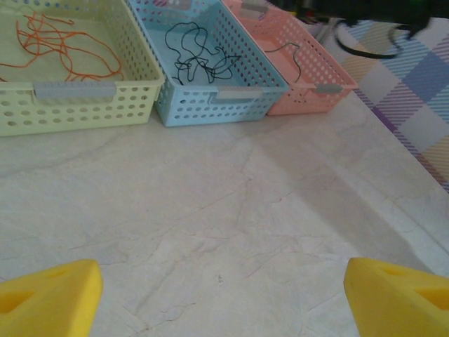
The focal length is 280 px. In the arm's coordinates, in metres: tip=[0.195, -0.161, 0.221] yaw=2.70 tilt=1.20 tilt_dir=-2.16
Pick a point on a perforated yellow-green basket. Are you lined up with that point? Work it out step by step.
Perforated yellow-green basket: at (39, 103)
Where the gripper would land if lowered vertically: below the picture
Gap right in the picture ≈ -0.152 m
Gap up in the picture ≈ 0.212 m
Picture right, in the arm's axes = (cos(yaw), sin(yaw)) = (cos(2.70), sin(2.70)) = (-0.904, 0.427)
Picture up, in the arm's axes = (-sin(yaw), cos(yaw)) = (-0.427, -0.904)
Move = gap right × picture right + gap up × picture up = -0.152 × (-0.904, 0.427) + 0.212 × (-0.427, -0.904) = (0.047, -0.257) m
Target = tip + move = (0.195, -0.161) + (0.047, -0.257) = (0.242, -0.418) m
Distance to move = √(0.047² + (-0.257)²) = 0.261 m
Lined up (within 0.02 m)? 0.261 ≥ 0.02, so no
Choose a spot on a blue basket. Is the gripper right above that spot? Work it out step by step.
Blue basket: at (243, 97)
Where the gripper would land if lowered vertically: below the picture
Gap right in the picture ≈ 0.084 m
Gap up in the picture ≈ 0.313 m
Picture right, in the arm's axes = (cos(yaw), sin(yaw)) = (cos(2.70), sin(2.70)) = (-0.904, 0.427)
Picture up, in the arm's axes = (-sin(yaw), cos(yaw)) = (-0.427, -0.904)
Move = gap right × picture right + gap up × picture up = 0.084 × (-0.904, 0.427) + 0.313 × (-0.427, -0.904) = (-0.210, -0.247) m
Target = tip + move = (0.195, -0.161) + (-0.210, -0.247) = (-0.015, -0.408) m
Distance to move = √((-0.210)² + (-0.247)²) = 0.324 m
Lined up (within 0.02 m)? 0.324 ≥ 0.02, so no
